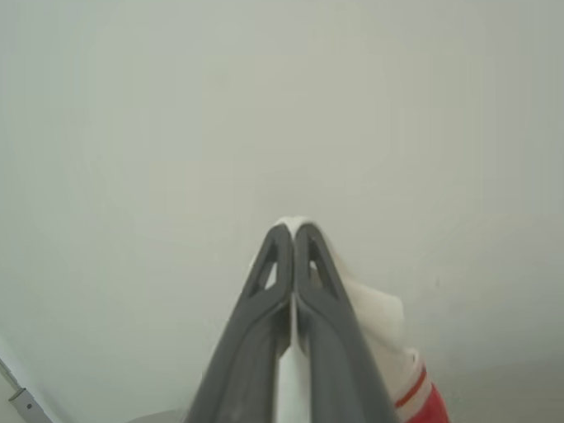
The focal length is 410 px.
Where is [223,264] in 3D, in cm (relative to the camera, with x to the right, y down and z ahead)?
(-9.4, 8.5, 66.7)

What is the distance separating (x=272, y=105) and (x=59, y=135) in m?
0.346

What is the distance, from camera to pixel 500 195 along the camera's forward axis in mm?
493

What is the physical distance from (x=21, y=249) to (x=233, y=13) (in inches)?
22.98

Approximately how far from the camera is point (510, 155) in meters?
0.469

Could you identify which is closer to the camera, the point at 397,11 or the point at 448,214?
the point at 397,11

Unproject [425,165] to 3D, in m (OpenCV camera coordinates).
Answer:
(0.184, -0.059, 0.509)

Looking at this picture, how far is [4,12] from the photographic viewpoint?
56.8 centimetres

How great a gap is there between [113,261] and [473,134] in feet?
1.947

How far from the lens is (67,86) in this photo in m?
0.598

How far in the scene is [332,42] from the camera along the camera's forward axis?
479 millimetres

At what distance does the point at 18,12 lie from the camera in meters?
0.562

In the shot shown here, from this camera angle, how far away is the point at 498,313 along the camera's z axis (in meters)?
0.561

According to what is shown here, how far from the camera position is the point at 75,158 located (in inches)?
25.28

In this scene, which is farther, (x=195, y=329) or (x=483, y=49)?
(x=195, y=329)

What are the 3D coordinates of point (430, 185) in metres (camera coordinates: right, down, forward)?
(0.193, -0.033, 0.518)

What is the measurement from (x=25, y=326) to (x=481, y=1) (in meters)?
1.012

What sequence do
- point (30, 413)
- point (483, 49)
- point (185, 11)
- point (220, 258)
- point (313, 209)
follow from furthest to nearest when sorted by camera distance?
point (30, 413) → point (220, 258) → point (313, 209) → point (185, 11) → point (483, 49)

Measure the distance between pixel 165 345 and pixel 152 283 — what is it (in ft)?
0.460

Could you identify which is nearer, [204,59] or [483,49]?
[483,49]

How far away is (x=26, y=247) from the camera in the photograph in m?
0.756

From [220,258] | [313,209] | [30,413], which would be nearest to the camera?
[313,209]

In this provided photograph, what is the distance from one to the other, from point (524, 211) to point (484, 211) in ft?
0.152
